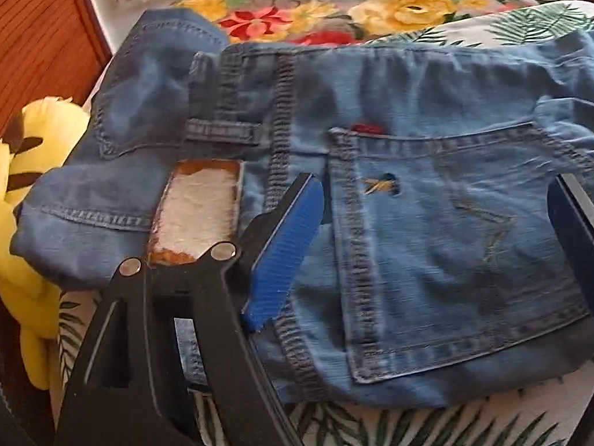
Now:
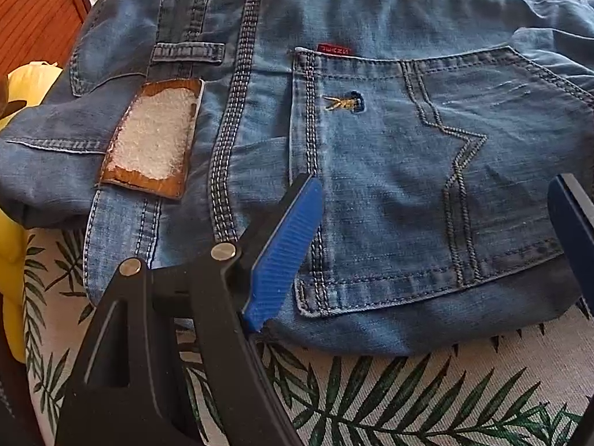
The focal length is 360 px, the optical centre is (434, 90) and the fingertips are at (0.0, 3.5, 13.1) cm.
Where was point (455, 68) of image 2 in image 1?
[483, 146]
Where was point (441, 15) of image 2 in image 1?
[467, 88]
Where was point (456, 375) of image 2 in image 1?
[487, 419]
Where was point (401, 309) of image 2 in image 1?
[442, 370]
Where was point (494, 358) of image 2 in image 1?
[520, 404]
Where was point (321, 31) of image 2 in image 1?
[354, 110]
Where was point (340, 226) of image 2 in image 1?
[387, 304]
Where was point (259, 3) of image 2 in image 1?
[291, 82]
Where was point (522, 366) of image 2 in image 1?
[543, 410]
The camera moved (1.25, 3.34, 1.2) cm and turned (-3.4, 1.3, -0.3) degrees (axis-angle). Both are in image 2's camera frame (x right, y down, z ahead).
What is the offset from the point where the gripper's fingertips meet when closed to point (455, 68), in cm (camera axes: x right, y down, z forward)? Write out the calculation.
Match in image 1: (483, 146)
Lens distortion: small
Corrected for the turn = (483, 146) rotated by (3.4, -1.3, 0.3) degrees = (474, 124)
Disparity in y = 124 - 68 = 56 px
Pixels from centre = 124 - 90 = 34 px
Depth = (focal length × move down - pixels from centre × move ahead) / disparity = (360 × 3.34 - 34 × 1.2) / 56 = (1202.4 - 40.8) / 56 = 1161.6 / 56 = 20.7 cm
Right of the camera = (x - centre x) × depth / focal length = (455 - 434) × 20.7 / 360 = 1.2 cm
Down from the camera = (y - centre y) × depth / focal length = (68 - 90) × 20.7 / 360 = -1.3 cm
Offset = (right, down, depth) - fingertips = (1.2, -1.3, 20.7) - (0.0, 3.5, 13.1) = (1.2, -4.8, 7.6) cm
Would closing now pinch that exact spot? no
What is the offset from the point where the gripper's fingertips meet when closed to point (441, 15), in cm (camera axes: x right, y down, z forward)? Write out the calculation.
Match in image 1: (467, 88)
Lens distortion: small
Corrected for the turn = (467, 88) rotated by (3.4, -1.3, 0.3) degrees = (459, 67)
Disparity in y = 67 - 15 = 52 px
Pixels from centre = 67 - 90 = -23 px
Depth = (focal length × move down - pixels from centre × move ahead) / disparity = (360 × 3.34 - (-23) × 1.2) / 52 = (1202.4 - (-27.6)) / 52 = 1230 / 52 = 23.7 cm
Right of the camera = (x - centre x) × depth / focal length = (441 - 434) × 23.7 / 360 = 0.5 cm
Down from the camera = (y - centre y) × depth / focal length = (15 - 90) × 23.7 / 360 = -4.9 cm
Offset = (right, down, depth) - fingertips = (0.5, -4.9, 23.7) - (0.0, 3.5, 13.1) = (0.5, -8.4, 10.6) cm
Would closing now pinch that exact spot? no
